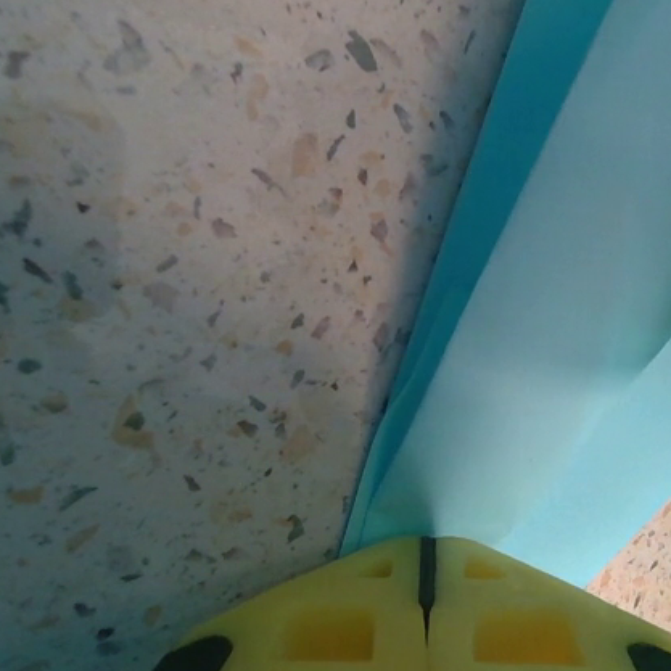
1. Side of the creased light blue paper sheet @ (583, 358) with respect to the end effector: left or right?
Right, no doubt.
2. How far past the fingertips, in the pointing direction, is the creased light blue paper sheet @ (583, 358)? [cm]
Roughly 2.0 centimetres.
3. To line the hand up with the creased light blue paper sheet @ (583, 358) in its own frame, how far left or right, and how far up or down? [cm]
Move the gripper 2.4 centimetres right and 2.5 centimetres up.
